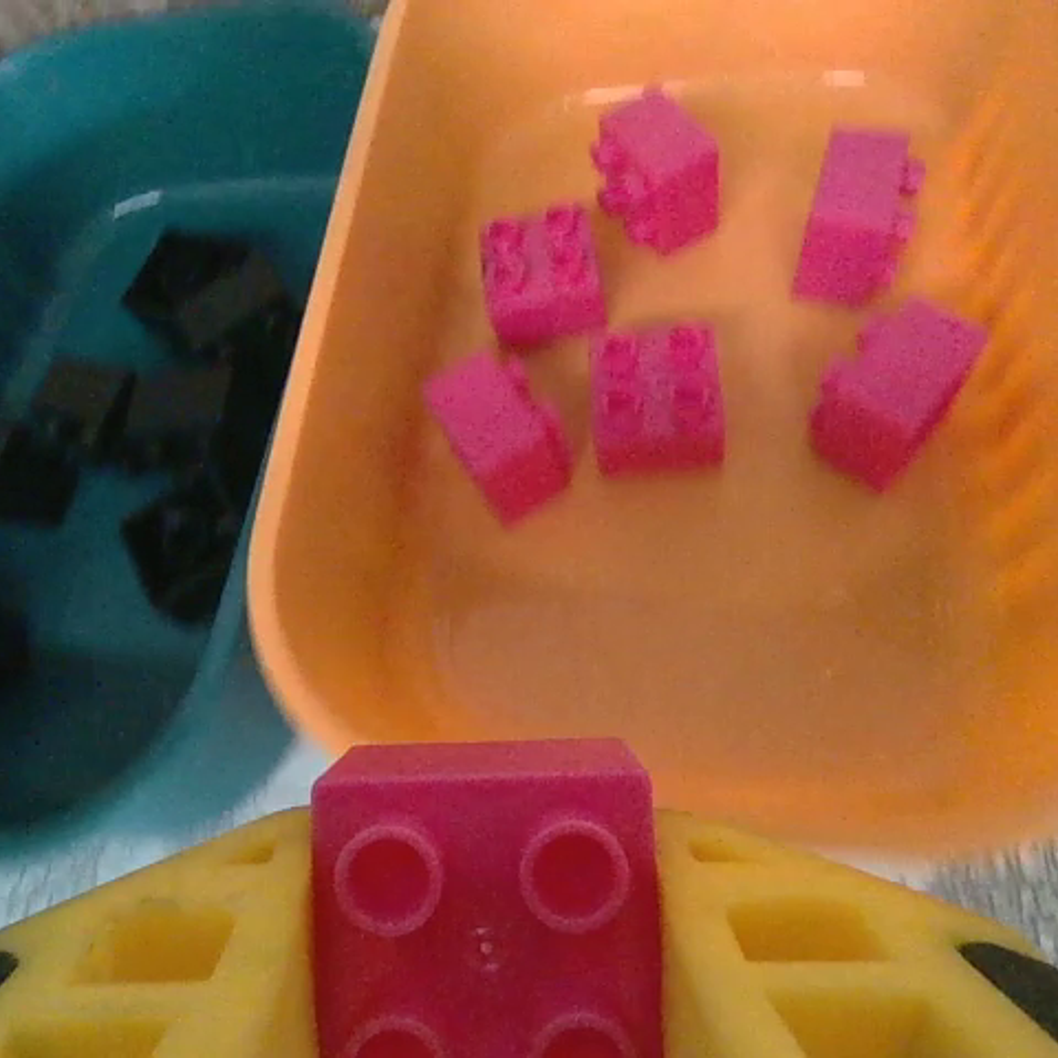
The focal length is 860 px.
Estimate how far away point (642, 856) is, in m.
0.072
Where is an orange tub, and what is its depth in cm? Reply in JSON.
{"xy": [920, 666], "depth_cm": 19.0}
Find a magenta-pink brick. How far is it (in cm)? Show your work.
Location: (655, 384)
Endpoints: (653, 328), (661, 471)
Apparent span = sqrt((661 - 653)**2 + (471 - 328)**2) = 143 px
Actual span ~ 3.6 cm
Depth = focal length * actual span / apparent span = 860 * 3.6 / 143 = 21.7 cm
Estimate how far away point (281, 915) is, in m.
0.068
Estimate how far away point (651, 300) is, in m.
0.246
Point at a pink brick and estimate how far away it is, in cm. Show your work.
Location: (483, 876)
Endpoints: (313, 904), (659, 898)
Apparent span = sqrt((659 - 313)**2 + (904 - 898)**2) = 346 px
Actual span ~ 2.9 cm
Depth = focal length * actual span / apparent span = 860 * 2.9 / 346 = 7.2 cm
